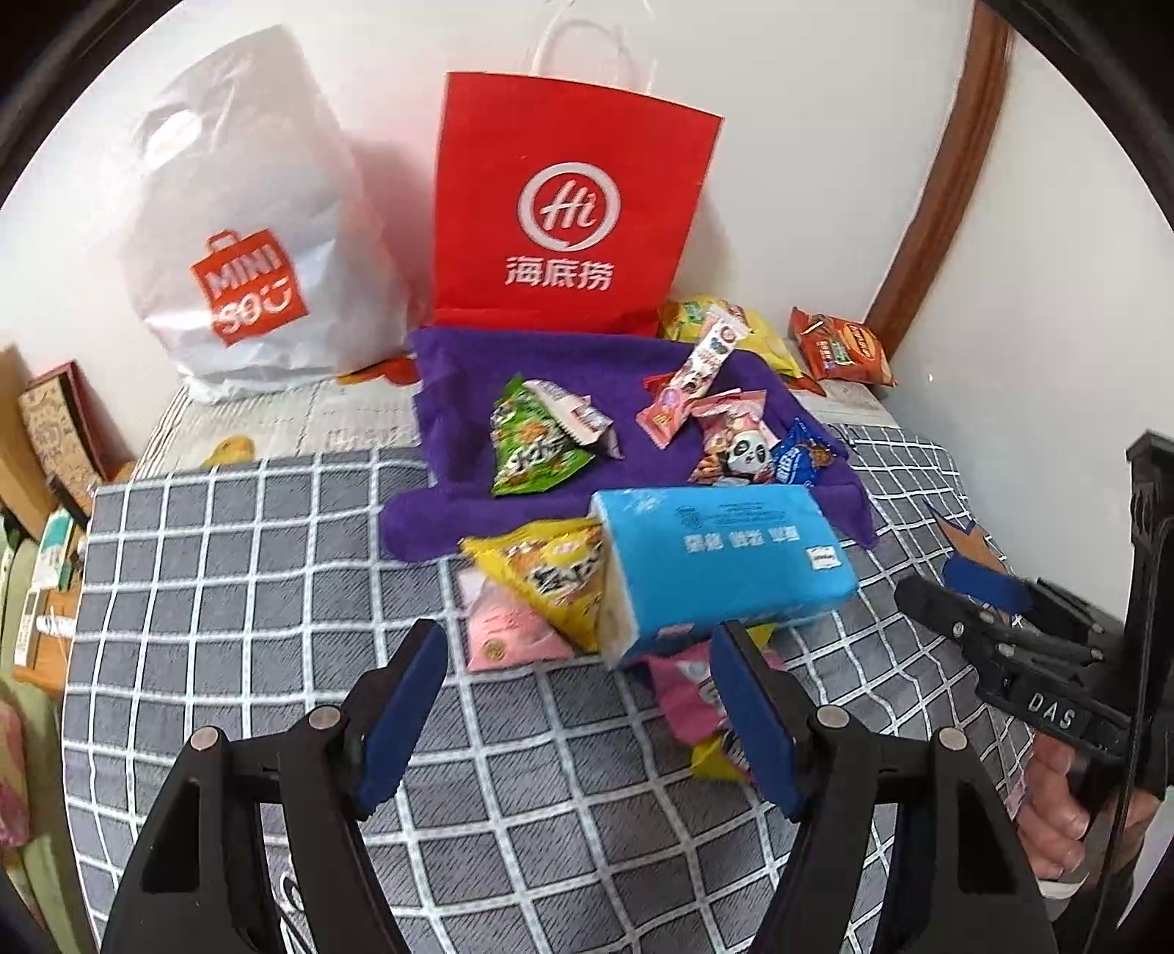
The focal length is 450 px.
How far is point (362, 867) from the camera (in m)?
0.042
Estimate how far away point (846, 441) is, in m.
0.429
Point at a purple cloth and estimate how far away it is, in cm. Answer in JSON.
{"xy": [467, 369], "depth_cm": 35.8}
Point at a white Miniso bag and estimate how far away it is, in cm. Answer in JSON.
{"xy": [258, 266], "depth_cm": 24.1}
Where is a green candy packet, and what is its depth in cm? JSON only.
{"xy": [536, 455], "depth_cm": 28.8}
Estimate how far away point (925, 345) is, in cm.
54.0
